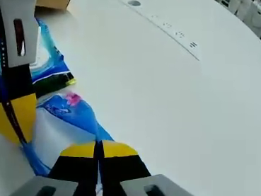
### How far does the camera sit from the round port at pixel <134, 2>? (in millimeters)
380

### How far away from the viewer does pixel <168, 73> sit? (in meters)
0.264

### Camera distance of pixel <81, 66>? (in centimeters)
23.6

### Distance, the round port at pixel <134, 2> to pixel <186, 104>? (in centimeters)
33.2

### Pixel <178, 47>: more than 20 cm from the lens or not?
Yes

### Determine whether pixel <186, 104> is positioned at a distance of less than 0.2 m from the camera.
No

